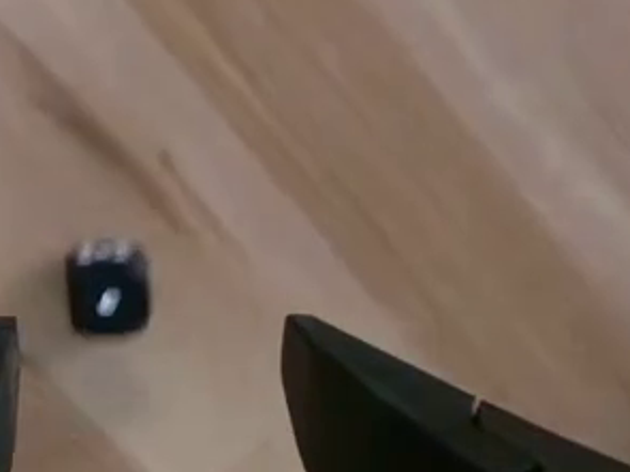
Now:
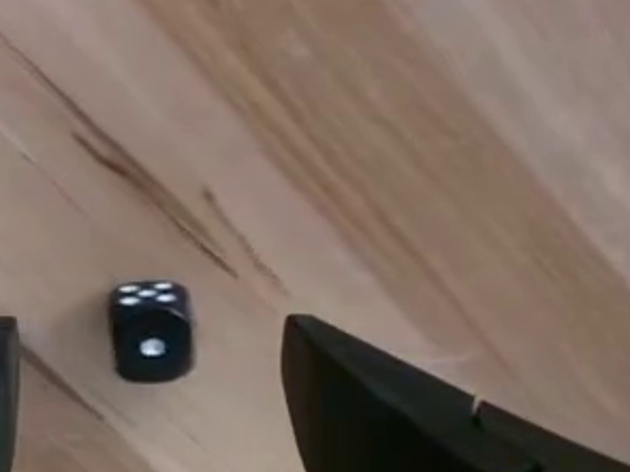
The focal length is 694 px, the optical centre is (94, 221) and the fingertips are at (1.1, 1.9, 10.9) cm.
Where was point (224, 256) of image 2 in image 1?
[181, 217]
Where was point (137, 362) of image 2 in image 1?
[93, 323]
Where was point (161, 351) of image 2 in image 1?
[116, 312]
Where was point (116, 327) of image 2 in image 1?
[72, 288]
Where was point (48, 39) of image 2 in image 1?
out of view
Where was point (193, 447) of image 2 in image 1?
[147, 411]
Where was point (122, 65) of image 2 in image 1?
[85, 26]
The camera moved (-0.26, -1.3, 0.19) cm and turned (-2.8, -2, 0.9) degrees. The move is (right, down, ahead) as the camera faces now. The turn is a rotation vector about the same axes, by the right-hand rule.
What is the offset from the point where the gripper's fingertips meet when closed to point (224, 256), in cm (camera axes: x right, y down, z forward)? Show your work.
Same point in image 1: (181, 217)
Lens distortion: small
With the camera's turn undone = (181, 217) rotated by (2.8, 2, -0.9) degrees = (206, 181)
Parallax in y = 181 - 256 = -75 px
Pixels from centre = 181 - 221 = -40 px
Depth = (focal length * move down - pixels from centre * move ahead) / parallax = (694 * (-1.3) - (-40) * 0.19) / (-75) = (-902.2 - (-7.6)) / (-75) = -894.6 / (-75) = 11.9 cm
Right of the camera = (x - centre x) * depth / focal length = (224 - 94) * 11.9 / 694 = 2.2 cm
Down from the camera = (y - centre y) * depth / focal length = (256 - 221) * 11.9 / 694 = 0.6 cm
Offset = (right, down, depth) - fingertips = (2.2, 0.6, 11.9) - (1.1, 1.9, 10.9) = (1.1, -1.3, 1.0) cm
Would closing now pinch that exact spot? maybe
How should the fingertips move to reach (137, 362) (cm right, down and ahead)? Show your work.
Same point in image 1: (93, 323)
Lens distortion: small
With the camera's turn undone = (93, 323) rotated by (2.8, 2, -0.9) degrees = (119, 288)
Parallax in y = 288 - 362 = -74 px
Pixels from centre = 288 - 221 = 67 px
Depth = (focal length * move down - pixels from centre * move ahead) / parallax = (694 * (-1.3) - 67 * 0.19) / (-74) = (-902.2 - 12.73) / (-74) = -914.93 / (-74) = 12.4 cm
Right of the camera = (x - centre x) * depth / focal length = (137 - 94) * 12.4 / 694 = 0.8 cm
Down from the camera = (y - centre y) * depth / focal length = (362 - 221) * 12.4 / 694 = 2.5 cm
Offset = (right, down, depth) - fingertips = (0.8, 2.5, 12.4) - (1.1, 1.9, 10.9) = (-0.3, 0.6, 1.5) cm
Would closing now pinch that exact spot? maybe
